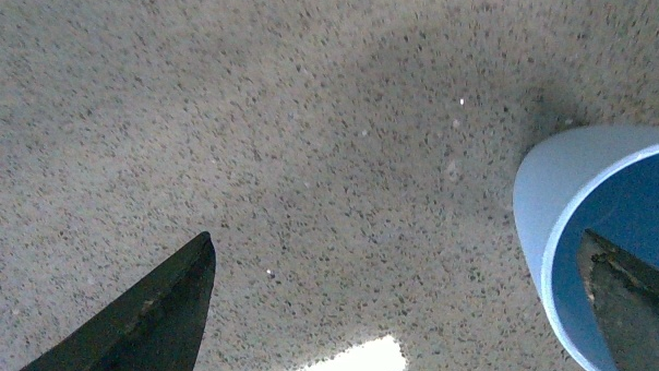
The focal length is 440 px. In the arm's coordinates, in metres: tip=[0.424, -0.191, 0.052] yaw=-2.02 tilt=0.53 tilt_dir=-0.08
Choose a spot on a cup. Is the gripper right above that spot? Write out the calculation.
Cup: pixel (556, 215)
Spot straight below the gripper: (413, 187)
Offset right in the picture ≈ 0.044 m
Offset up in the picture ≈ 0.005 m (as if seen from straight overhead; perspective puts the point's pixel below the landing spot)
Picture right, in the arm's axes = (cos(yaw), sin(yaw)) = (cos(-2.02), sin(-2.02)) = (-0.434, -0.901)
Picture up, in the arm's axes = (-sin(yaw), cos(yaw)) = (0.901, -0.434)
Move = offset right × picture right + offset up × picture up = 0.044 × (-0.434, -0.901) + 0.005 × (0.901, -0.434) = (-0.015, -0.042) m
New position = tip + move = (0.424, -0.191) + (-0.015, -0.042) = (0.409, -0.233) m
Length of the move = √((-0.015)² + (-0.042)²) = 0.045 m
Lined up (within 0.02 m)? 0.045 ≥ 0.02, so no
